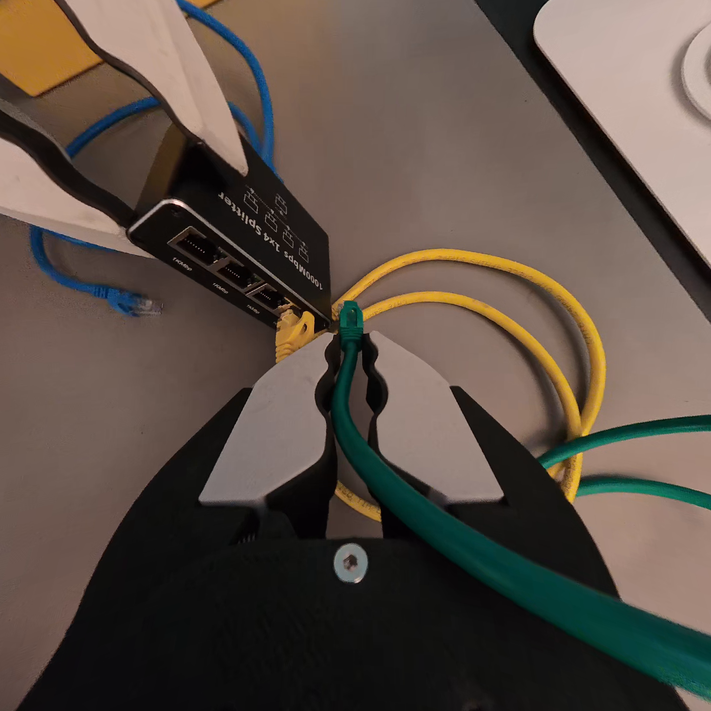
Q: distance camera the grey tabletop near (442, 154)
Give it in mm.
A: 188 mm from the camera.
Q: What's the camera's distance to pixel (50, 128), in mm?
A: Around 243 mm.
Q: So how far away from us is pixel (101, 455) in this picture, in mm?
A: Depth: 184 mm.
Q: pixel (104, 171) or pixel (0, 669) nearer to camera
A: Should be pixel (0, 669).
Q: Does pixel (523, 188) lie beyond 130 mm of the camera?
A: Yep
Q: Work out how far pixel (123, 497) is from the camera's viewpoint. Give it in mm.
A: It's roughly 177 mm from the lens.
